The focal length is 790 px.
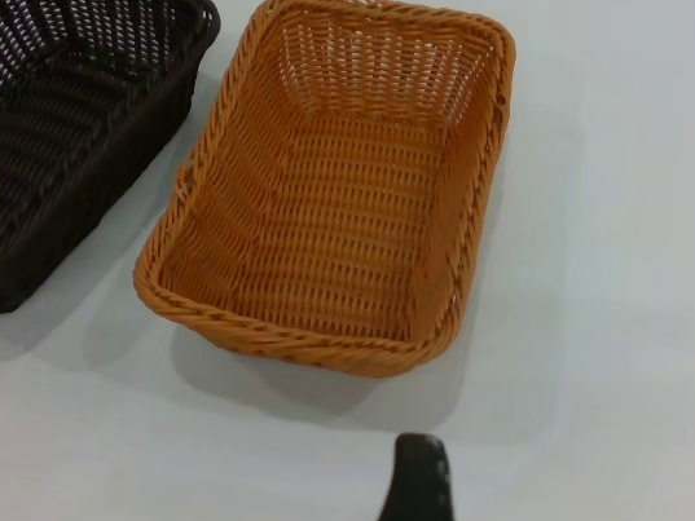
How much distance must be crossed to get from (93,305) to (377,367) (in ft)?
0.719

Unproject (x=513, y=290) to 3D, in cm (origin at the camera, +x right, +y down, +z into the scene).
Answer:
(11.5, 2.1, 55.1)

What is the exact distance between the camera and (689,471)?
1.567 ft

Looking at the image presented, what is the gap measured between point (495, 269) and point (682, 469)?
0.175 meters

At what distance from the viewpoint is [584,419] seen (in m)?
0.497

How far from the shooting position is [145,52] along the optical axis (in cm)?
65.4

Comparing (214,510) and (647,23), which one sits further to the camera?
(647,23)

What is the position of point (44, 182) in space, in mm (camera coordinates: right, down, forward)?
(-190, -49, 496)

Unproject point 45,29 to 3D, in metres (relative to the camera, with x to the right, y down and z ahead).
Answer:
(-0.254, -0.195, 0.669)

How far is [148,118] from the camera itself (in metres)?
0.562

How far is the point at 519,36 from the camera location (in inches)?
27.38

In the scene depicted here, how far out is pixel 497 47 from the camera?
0.570 meters

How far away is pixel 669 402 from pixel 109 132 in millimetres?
400

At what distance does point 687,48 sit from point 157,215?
464mm

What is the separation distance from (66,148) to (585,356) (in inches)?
16.38

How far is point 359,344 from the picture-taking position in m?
0.424

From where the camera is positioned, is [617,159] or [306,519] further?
[617,159]

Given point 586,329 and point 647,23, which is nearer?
point 586,329

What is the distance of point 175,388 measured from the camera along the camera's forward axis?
1.686ft

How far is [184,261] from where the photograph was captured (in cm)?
48.7

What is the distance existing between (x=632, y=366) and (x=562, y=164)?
0.568 feet
